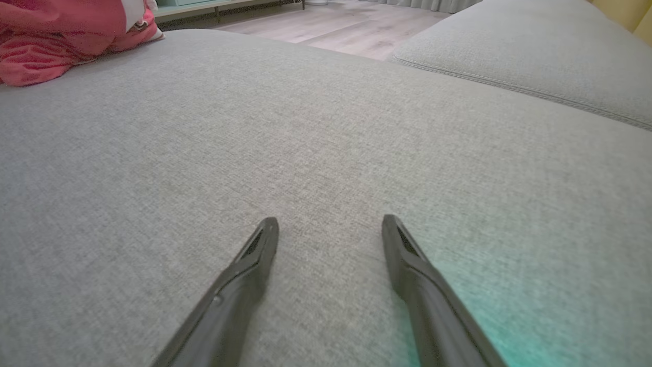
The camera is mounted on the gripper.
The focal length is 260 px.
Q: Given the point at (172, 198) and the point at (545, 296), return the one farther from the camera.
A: The point at (172, 198)
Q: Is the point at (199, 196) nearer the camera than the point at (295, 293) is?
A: No
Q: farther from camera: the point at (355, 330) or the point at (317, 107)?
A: The point at (317, 107)
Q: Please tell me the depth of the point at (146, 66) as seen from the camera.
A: 25.6 cm
